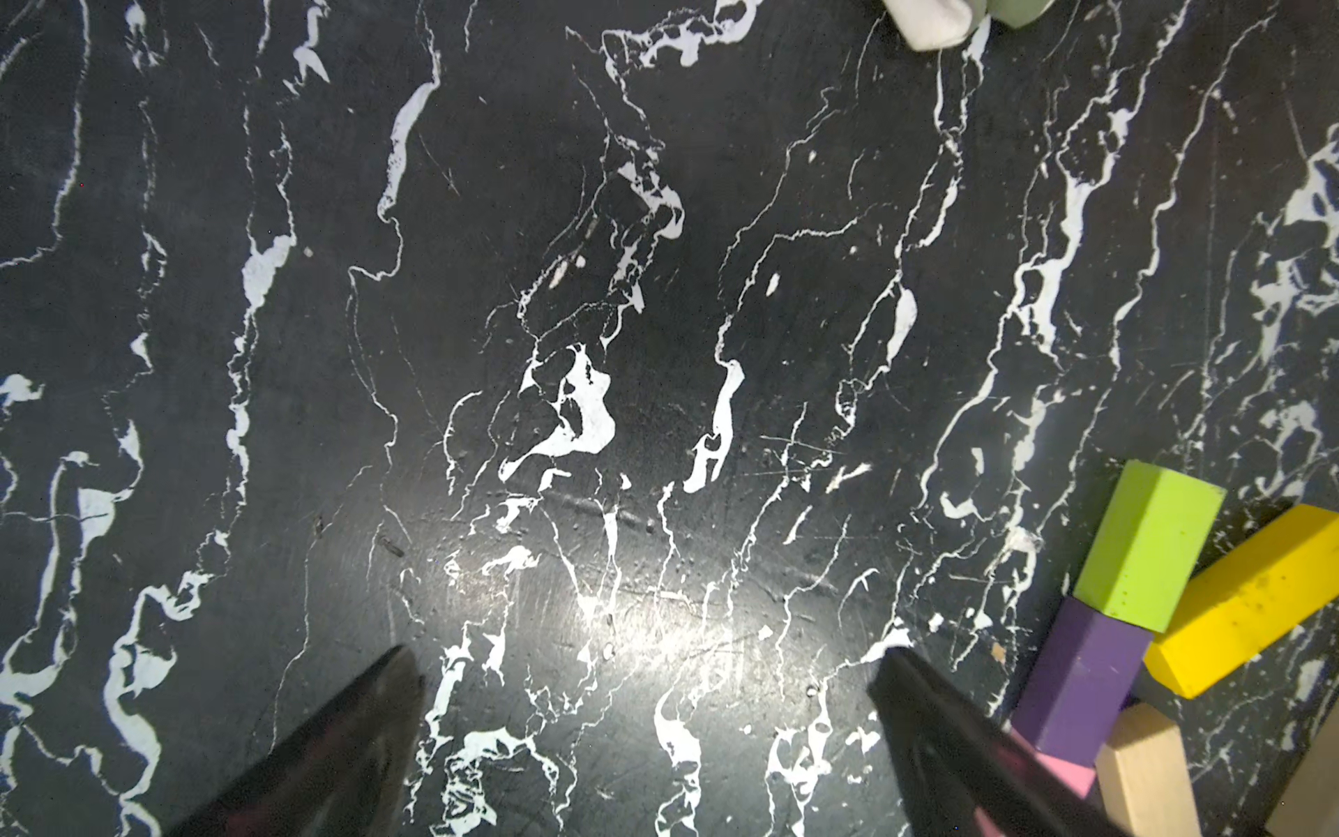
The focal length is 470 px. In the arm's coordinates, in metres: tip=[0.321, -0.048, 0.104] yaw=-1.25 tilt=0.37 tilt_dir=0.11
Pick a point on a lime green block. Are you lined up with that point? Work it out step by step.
Lime green block: at (1160, 515)
Going straight down, the gripper lands at: (637, 516)
Error right in the picture ≈ 0.208 m
Error up in the picture ≈ 0.001 m
Picture right, in the arm's axes = (cos(yaw), sin(yaw)) = (cos(-1.25), sin(-1.25)) = (0.315, -0.949)
Picture up, in the arm's axes = (-sin(yaw), cos(yaw)) = (0.949, 0.315)
Move = error right × picture right + error up × picture up = 0.208 × (0.315, -0.949) + 0.001 × (0.949, 0.315) = (0.066, -0.197) m
New position = tip + move = (0.321, -0.048) + (0.066, -0.197) = (0.387, -0.245) m
Length of the move = √(0.066² + (-0.197)²) = 0.208 m
Lined up (within 0.02 m)? 0.208 ≥ 0.02, so no
